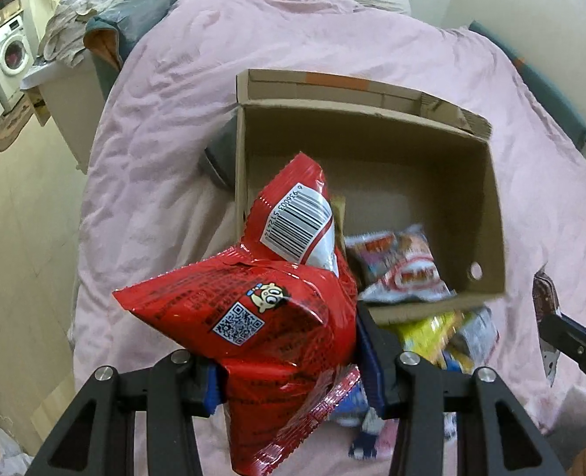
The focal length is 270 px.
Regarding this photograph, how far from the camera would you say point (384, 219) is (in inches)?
12.46

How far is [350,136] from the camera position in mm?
262

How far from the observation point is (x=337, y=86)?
1.177 ft

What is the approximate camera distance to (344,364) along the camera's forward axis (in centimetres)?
8.8

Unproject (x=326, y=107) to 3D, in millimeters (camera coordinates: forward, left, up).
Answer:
(215, -29, 113)

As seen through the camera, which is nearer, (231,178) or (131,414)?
(131,414)

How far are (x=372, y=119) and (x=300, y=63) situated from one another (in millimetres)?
385

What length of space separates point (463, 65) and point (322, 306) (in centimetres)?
106.4

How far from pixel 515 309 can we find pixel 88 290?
58.8cm

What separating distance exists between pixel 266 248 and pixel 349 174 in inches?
9.68

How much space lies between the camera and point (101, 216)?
0.906ft

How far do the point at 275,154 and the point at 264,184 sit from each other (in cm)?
3.7

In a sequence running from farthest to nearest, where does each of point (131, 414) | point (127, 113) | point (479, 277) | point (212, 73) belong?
point (212, 73)
point (127, 113)
point (479, 277)
point (131, 414)

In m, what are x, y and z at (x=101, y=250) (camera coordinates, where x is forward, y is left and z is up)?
(0.268, 0.232, -0.015)

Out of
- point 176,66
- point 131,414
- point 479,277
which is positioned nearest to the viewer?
point 131,414

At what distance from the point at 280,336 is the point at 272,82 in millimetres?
372

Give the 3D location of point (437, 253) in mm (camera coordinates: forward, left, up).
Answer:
(320, -190, -20)

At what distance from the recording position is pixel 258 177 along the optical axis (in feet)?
1.00

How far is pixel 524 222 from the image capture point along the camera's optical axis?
0.38 metres

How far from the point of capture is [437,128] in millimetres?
232

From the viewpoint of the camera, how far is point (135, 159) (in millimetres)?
320

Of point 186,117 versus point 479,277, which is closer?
point 479,277

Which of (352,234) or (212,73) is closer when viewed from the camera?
(352,234)
